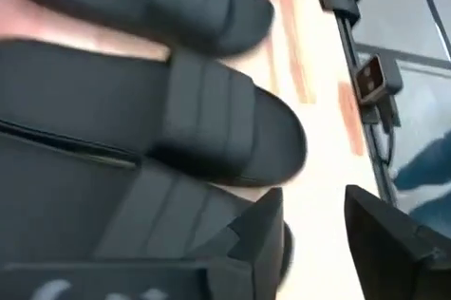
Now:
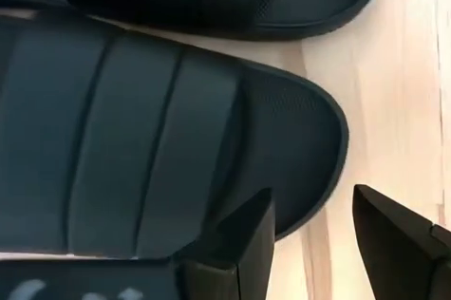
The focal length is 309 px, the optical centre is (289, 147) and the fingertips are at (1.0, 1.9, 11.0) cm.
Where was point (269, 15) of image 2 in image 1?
[250, 171]
